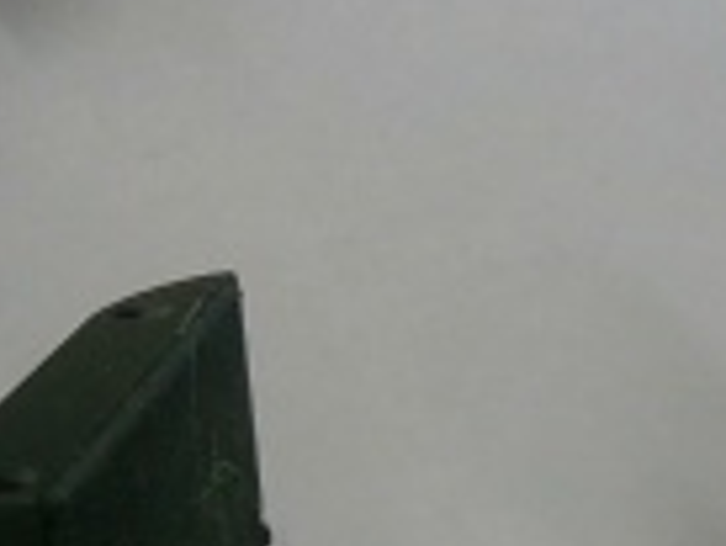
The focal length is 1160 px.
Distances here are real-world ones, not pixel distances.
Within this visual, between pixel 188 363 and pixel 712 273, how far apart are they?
119 mm

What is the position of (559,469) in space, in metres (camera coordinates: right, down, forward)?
(0.031, 0.031, 0.176)

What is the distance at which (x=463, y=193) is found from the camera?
0.721 ft

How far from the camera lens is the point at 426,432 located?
0.621 ft

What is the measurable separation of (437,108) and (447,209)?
0.092ft

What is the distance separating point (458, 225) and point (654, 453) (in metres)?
0.06

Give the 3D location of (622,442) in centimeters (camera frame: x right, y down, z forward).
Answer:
(4.0, 2.6, 17.4)

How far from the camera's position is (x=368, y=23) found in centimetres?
26.2

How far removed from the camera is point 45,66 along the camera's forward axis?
0.30 m

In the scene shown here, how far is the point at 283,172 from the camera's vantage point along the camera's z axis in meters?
0.24

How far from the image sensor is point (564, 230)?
0.673 feet

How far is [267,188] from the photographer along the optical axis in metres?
0.24

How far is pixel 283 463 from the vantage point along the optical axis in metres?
0.20

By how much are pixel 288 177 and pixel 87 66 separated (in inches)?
2.96

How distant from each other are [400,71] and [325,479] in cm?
9.6

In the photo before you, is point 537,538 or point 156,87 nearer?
point 537,538

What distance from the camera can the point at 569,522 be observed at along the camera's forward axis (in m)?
0.17

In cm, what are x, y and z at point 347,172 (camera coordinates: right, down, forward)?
(-0.2, -2.0, 23.5)
